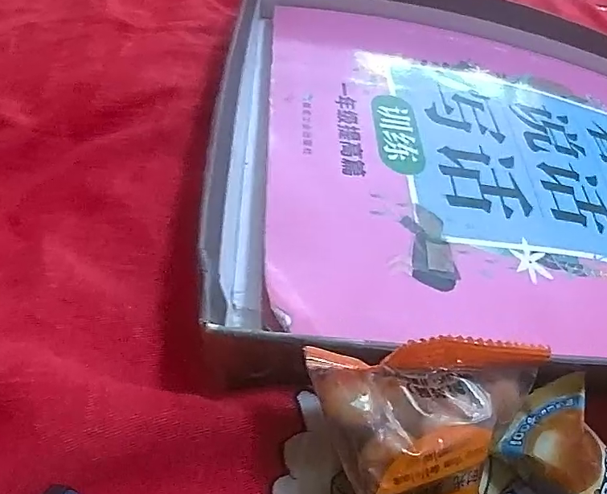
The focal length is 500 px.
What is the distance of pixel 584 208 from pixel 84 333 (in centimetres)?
21.2

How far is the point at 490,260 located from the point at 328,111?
0.094 m

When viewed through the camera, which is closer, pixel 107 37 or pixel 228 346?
pixel 228 346

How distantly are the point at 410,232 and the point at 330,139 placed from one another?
5.3 cm

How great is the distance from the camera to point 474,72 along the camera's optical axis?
0.829 feet

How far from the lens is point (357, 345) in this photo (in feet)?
0.401

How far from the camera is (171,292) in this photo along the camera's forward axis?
15.6 cm

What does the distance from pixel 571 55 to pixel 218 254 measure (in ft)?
0.916

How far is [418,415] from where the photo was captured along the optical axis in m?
0.104

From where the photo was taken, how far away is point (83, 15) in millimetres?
233

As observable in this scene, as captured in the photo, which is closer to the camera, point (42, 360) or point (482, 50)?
point (42, 360)

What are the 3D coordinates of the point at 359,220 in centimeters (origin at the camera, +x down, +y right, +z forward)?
(-1.0, 2.0, 18.1)

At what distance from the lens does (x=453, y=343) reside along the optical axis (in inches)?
4.61

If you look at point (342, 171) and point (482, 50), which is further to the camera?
point (482, 50)

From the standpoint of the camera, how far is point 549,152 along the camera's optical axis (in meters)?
0.222

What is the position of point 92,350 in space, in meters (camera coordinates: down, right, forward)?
(0.029, -0.063, 0.136)

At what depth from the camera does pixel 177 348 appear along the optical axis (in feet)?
0.477
